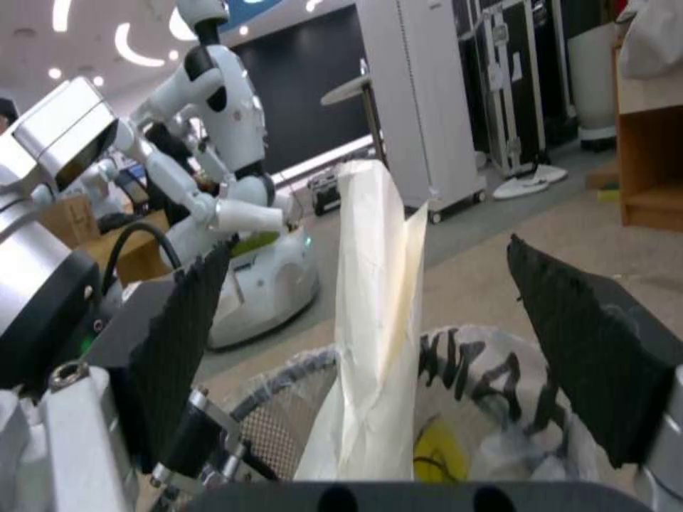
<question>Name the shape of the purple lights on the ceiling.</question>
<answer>The ceiling lights are white, not purple; some are curved.</answer>
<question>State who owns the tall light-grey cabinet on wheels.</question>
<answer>Can't tell from the photo.</answer>
<question>Tell me: the spot at (267,411) or the spot at (358,257), which is nearer the camera?</question>
<answer>spot at (358,257)</answer>
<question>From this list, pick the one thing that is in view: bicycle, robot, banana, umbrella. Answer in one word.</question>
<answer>Robot</answer>
